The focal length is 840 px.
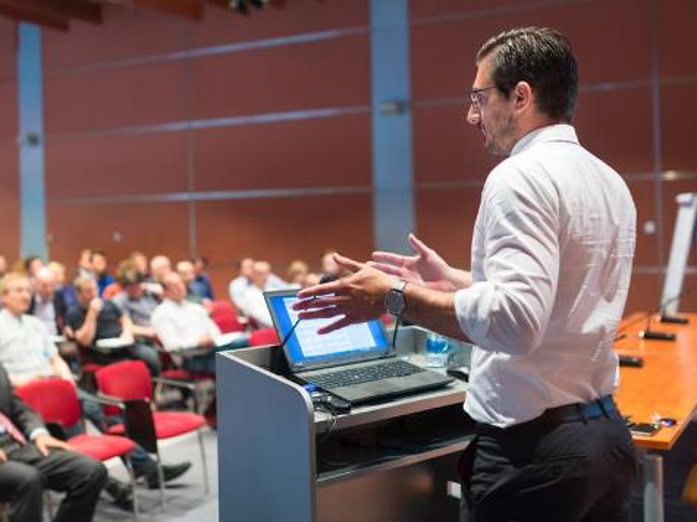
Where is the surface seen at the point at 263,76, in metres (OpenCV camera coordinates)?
(-1.01, -2.19, 10.02)

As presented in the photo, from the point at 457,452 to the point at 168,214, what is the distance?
28.0 ft

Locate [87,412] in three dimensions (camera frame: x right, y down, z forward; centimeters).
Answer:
(-156, 91, 502)

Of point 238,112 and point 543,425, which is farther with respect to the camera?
point 238,112

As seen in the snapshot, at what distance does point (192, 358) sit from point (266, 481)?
13.9 ft

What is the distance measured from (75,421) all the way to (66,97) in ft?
26.1

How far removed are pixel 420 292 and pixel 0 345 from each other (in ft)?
14.0

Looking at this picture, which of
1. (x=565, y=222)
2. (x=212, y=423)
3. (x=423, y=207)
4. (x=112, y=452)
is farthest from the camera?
(x=423, y=207)

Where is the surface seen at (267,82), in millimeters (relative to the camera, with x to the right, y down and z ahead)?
(-957, -2115, 9994)

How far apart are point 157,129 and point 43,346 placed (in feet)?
19.5

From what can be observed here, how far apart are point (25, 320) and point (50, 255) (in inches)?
261

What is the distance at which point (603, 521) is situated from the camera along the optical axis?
1.62 metres

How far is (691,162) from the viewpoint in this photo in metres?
7.84

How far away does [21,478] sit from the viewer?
3630 mm

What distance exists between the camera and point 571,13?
8263mm

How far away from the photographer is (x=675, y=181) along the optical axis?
7.90 m

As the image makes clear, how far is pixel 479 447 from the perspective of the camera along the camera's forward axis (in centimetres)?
166

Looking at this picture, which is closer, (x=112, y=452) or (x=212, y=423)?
(x=112, y=452)

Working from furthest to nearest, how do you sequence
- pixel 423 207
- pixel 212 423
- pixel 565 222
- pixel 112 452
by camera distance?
pixel 423 207 > pixel 212 423 > pixel 112 452 > pixel 565 222

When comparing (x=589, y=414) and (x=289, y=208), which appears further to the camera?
(x=289, y=208)

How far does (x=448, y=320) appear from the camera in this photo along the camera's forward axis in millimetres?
1501

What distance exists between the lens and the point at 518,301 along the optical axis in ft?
4.56

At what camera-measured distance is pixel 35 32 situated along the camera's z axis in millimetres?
11568
